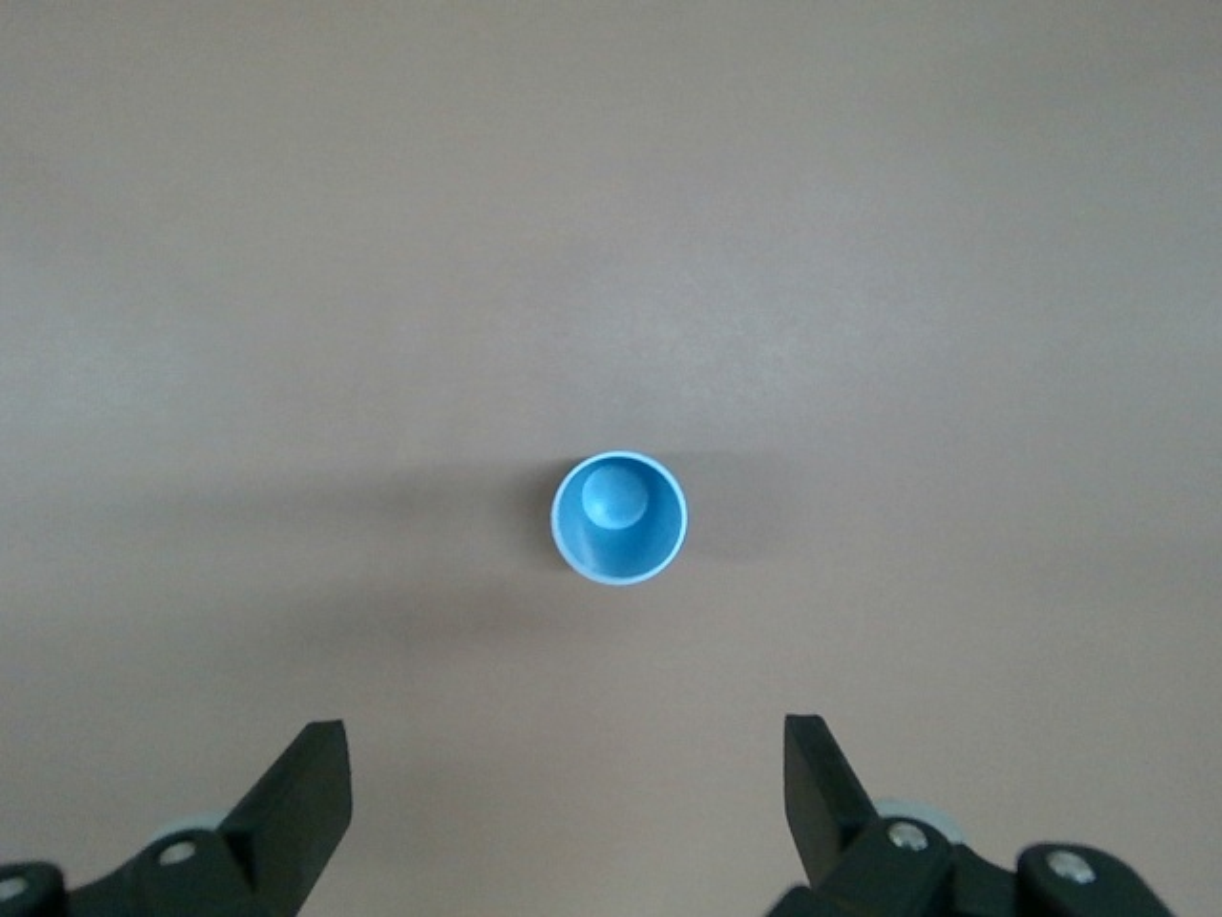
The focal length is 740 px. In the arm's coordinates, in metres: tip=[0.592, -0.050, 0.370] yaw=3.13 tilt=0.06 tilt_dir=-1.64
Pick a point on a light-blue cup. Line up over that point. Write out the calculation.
Light-blue cup: at (617, 507)
Going straight down, the gripper lands at: (594, 513)
Offset right in the image ~ 0.017 m
Offset up in the image ~ 0.004 m
Image right, in the arm's axes = (cos(yaw), sin(yaw)) = (cos(3.13), sin(3.13)) = (-1.000, 0.012)
Image up, in the arm's axes = (-sin(yaw), cos(yaw)) = (-0.012, -1.000)
Move = offset right * image right + offset up * image up = 0.017 * (-1.000, 0.012) + 0.004 * (-0.012, -1.000) = (-0.017, -0.004) m
Target = tip + move = (0.592, -0.050) + (-0.017, -0.004) = (0.575, -0.054) m
Distance to move = sqrt((-0.017)**2 + (-0.004)**2) = 0.017 m
Lined up to begin with (within 0.02 m)? 0.017 < 0.02, so yes
